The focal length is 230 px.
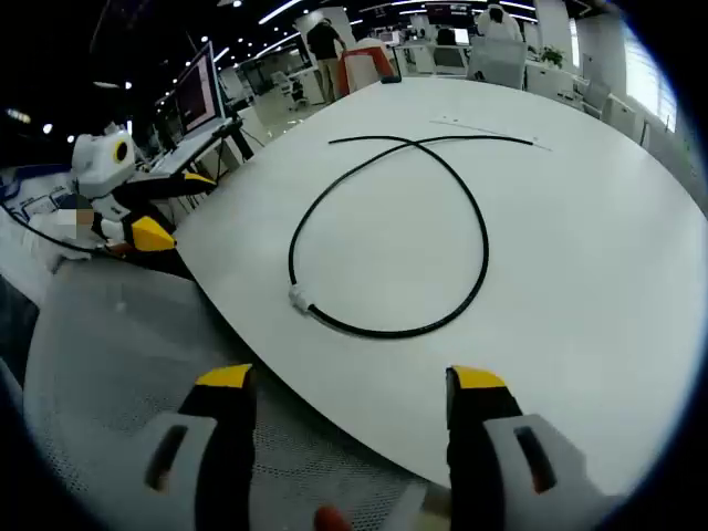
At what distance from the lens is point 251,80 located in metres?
3.867

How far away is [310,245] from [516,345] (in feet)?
0.881

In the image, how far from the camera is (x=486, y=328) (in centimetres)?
18.5

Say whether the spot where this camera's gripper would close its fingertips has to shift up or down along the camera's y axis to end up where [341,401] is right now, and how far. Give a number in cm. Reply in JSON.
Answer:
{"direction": "down", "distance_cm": 5.8}

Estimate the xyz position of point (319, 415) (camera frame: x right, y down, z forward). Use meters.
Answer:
(-0.031, 0.137, 0.183)

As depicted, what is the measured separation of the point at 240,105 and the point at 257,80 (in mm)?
766

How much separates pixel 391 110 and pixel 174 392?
744 mm

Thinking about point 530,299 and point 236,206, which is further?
point 236,206

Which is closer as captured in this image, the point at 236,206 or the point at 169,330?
the point at 169,330

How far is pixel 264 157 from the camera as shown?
56.4 cm

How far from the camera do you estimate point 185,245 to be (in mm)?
429

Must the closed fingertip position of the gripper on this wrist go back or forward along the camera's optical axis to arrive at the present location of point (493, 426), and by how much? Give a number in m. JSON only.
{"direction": "back", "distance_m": 0.080}

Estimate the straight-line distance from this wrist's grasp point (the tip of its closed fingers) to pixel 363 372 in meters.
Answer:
0.078

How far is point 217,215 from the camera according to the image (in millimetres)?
450

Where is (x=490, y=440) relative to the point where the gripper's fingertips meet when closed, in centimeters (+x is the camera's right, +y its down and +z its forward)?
(3.2, -1.6, -8.5)

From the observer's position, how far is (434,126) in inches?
16.89

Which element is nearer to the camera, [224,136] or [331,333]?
[331,333]

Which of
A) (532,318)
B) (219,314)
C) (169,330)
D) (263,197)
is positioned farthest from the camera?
(263,197)

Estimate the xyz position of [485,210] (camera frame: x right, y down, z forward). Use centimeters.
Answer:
(17.1, -7.3, 26.2)

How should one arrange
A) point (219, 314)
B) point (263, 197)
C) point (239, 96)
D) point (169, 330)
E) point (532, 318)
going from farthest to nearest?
point (239, 96) > point (263, 197) > point (219, 314) > point (169, 330) > point (532, 318)

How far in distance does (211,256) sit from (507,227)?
1.512ft

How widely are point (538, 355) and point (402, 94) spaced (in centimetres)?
84.2

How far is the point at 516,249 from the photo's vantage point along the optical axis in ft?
0.719

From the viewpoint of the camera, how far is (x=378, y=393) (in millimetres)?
181

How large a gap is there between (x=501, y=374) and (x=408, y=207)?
0.230 meters

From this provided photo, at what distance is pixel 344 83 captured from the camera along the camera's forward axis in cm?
220.6

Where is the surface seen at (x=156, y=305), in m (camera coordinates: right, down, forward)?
(-0.267, 0.053, 0.231)
